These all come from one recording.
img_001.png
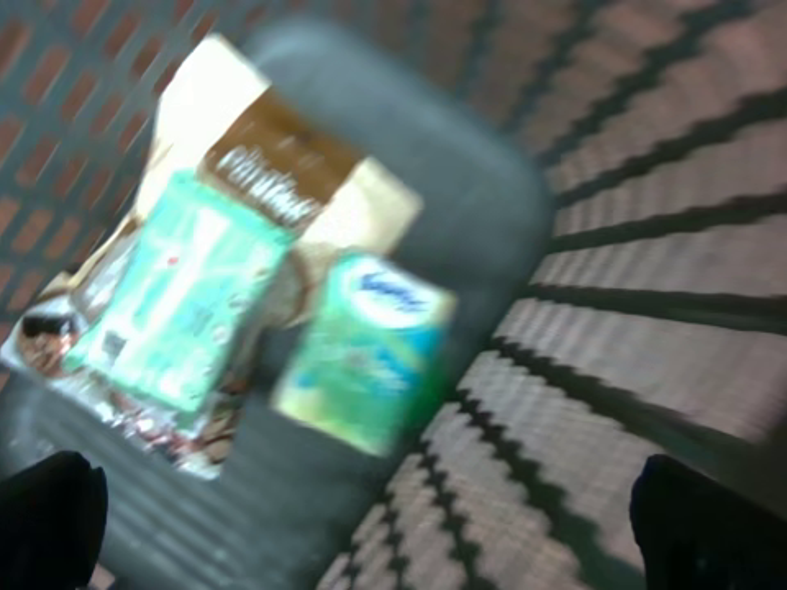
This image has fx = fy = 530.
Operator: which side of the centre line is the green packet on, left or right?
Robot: left
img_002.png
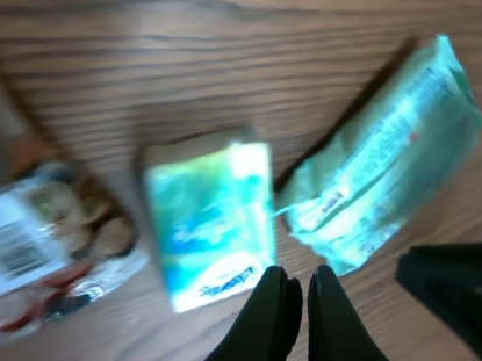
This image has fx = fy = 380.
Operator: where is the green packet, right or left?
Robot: right
